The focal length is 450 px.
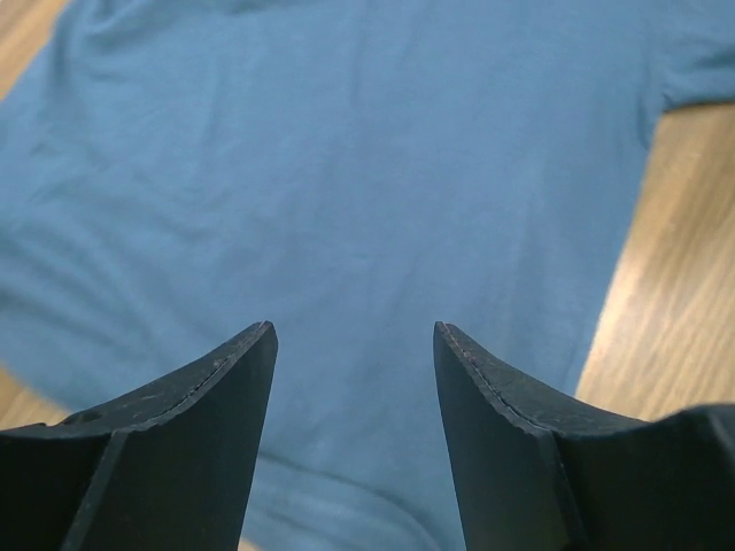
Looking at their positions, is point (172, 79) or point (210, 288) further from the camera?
point (172, 79)

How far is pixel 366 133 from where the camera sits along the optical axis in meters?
0.33

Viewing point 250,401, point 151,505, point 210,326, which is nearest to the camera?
point 151,505

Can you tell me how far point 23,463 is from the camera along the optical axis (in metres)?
0.05

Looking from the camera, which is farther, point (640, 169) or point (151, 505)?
point (640, 169)

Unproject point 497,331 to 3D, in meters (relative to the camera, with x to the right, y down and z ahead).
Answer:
(0.083, 0.032, 0.292)

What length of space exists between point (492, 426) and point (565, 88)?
32.7 cm

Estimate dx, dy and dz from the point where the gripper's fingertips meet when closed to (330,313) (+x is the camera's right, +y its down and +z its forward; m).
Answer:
(-0.021, 0.005, 0.153)

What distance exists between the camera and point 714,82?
12.76 inches

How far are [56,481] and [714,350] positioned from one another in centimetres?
34.5

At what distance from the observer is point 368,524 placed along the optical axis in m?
0.27

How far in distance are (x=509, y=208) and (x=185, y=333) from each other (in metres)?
0.24

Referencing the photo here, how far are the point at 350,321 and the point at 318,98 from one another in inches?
6.87

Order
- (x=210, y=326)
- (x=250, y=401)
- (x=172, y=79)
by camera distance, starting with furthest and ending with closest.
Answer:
(x=172, y=79) > (x=210, y=326) > (x=250, y=401)

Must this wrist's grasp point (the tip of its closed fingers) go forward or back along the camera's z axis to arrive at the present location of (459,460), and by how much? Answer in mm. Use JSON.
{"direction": "back", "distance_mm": 41}

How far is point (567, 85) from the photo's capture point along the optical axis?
33.1cm

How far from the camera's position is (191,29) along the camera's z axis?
0.37 metres

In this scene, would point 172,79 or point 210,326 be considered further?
point 172,79

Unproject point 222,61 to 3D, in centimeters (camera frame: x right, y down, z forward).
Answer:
(-11.9, -17.7, 35.7)

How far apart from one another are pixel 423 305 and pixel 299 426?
112mm

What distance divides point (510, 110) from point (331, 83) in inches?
5.39

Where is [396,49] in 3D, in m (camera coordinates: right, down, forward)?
(0.020, -0.181, 0.348)

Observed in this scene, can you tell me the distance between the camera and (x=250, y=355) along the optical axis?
122 millimetres

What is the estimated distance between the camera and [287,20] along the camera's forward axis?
1.187 ft

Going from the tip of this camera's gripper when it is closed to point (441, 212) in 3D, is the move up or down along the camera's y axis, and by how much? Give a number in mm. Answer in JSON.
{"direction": "up", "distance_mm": 64}

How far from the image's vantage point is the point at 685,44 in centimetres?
33.3

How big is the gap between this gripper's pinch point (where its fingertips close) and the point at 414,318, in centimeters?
15.2
